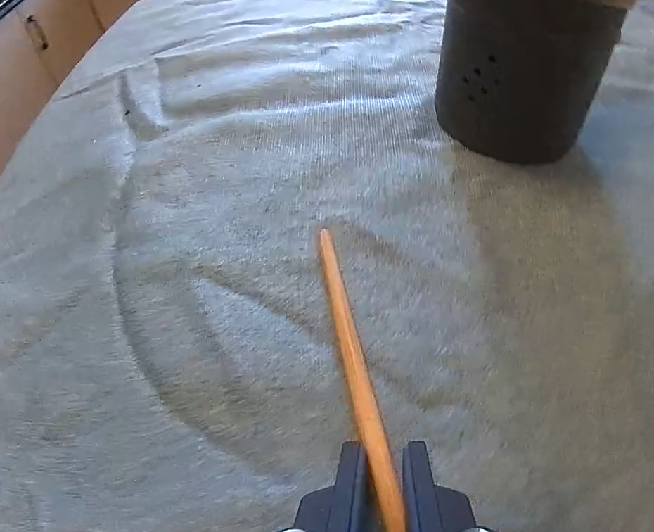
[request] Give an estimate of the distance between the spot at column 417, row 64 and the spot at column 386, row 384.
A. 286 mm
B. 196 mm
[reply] B
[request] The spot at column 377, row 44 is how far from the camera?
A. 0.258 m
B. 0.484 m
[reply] A
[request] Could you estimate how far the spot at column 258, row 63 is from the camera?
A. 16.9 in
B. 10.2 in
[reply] B
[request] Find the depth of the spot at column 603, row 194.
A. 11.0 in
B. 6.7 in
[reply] B
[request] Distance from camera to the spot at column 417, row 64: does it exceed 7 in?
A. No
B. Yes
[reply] B
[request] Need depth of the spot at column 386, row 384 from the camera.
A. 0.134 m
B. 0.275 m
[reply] A
